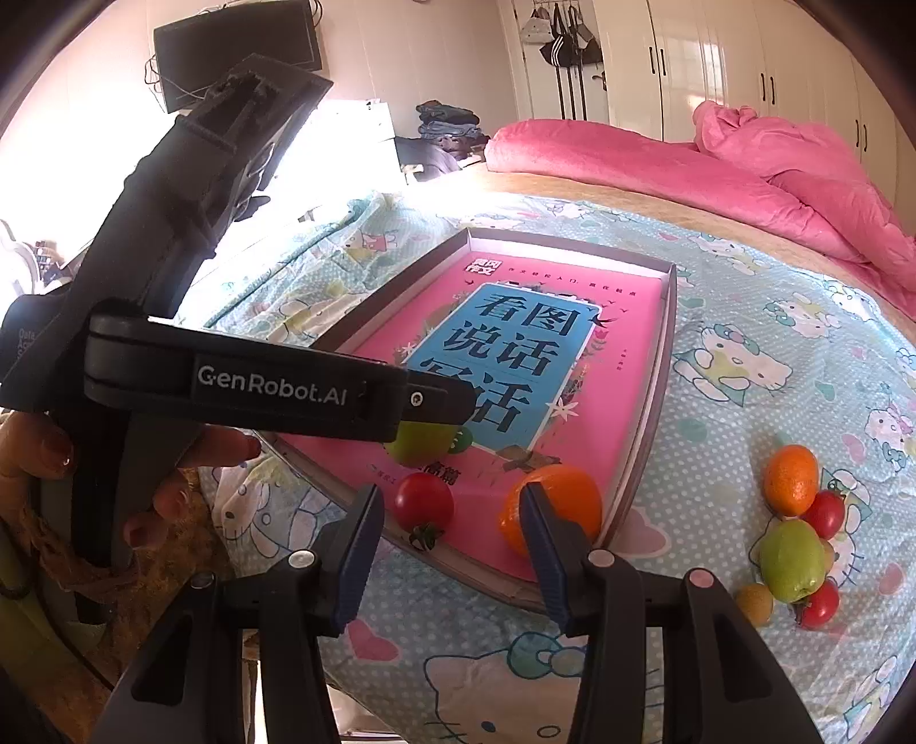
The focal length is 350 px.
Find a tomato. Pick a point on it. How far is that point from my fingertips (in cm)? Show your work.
Where the fingertips would meet: at (457, 497), depth ≈ 12.9 cm
Tomato: at (423, 502), depth ≈ 14.7 cm
Forward = object depth - fingertip depth = 14.7 - 12.9 = 1.8 cm
Right of the fingertips ≈ -1.5 cm
Down from the fingertips ≈ 0.8 cm
Distance = sqrt(forward^2 + right^2 + down^2) = sqrt(1.8^2 + (-1.5)^2 + 0.8^2) = 2.5 cm
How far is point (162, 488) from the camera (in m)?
0.083
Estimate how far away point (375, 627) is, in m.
0.138
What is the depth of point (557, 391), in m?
0.208
